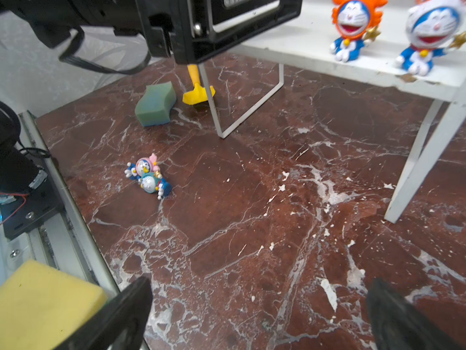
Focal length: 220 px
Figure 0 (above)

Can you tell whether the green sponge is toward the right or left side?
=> Left.
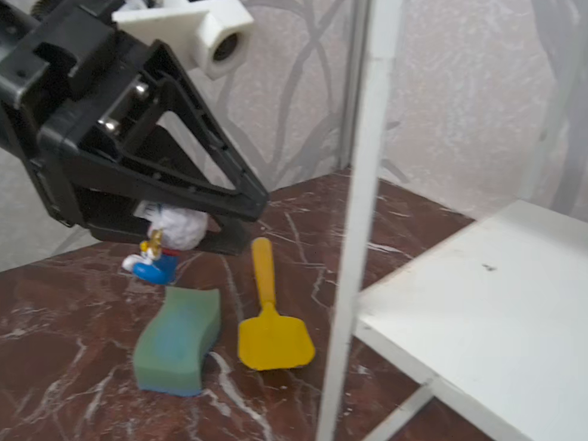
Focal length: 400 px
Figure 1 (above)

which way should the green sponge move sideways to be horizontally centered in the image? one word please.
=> Right.
